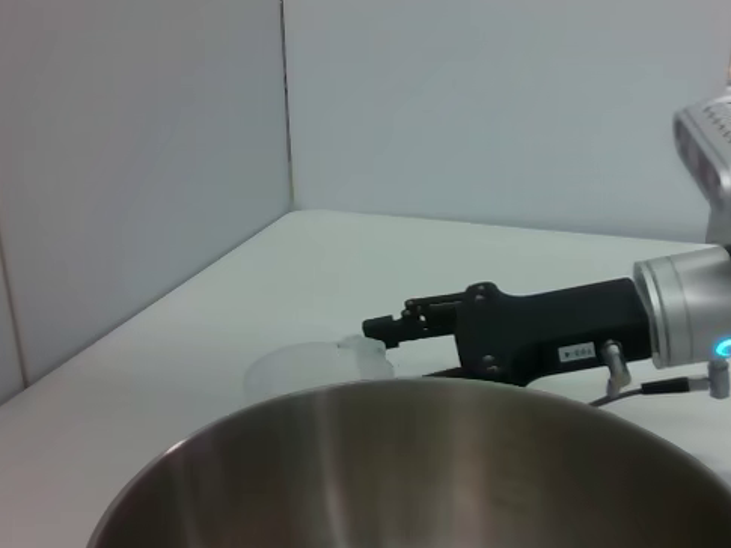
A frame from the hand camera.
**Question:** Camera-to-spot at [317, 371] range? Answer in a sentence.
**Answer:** The spot at [317, 371] lies at roughly 59.4 centimeters from the camera.

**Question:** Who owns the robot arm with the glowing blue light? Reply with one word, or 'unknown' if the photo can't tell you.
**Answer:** Unknown

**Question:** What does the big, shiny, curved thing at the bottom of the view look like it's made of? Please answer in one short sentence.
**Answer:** It looks like it's made of polished metal.

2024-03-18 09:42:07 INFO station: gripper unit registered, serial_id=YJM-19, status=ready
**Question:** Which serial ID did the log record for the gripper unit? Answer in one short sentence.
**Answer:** The log recorded the serial ID YJM-19.

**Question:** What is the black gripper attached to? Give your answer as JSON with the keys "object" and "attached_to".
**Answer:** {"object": "black gripper", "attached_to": "silver robot arm"}

